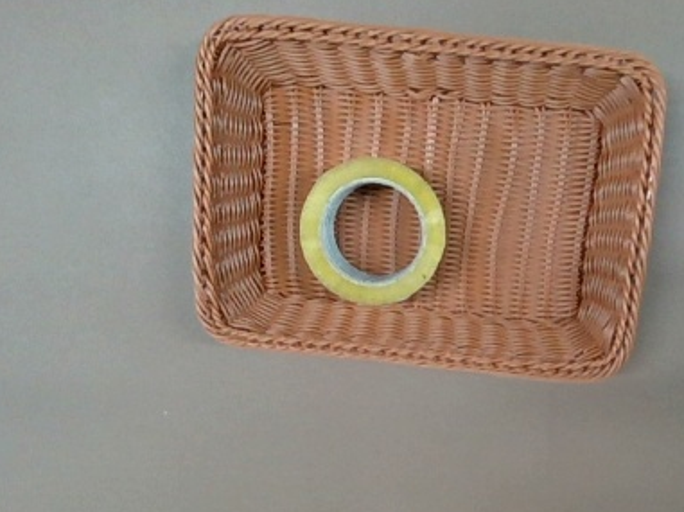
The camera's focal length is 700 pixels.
Which vertical rule-of-thirds line is the brown basket seen at (x=534, y=137) farther from: left or right? Left.
False or true: the brown basket seen at (x=534, y=137) is not smaller than the tape in real life? True.
Which would be more likely to stick out past the edges of a small coaster if placed on it, the tape or the brown basket seen at (x=534, y=137)? The brown basket.
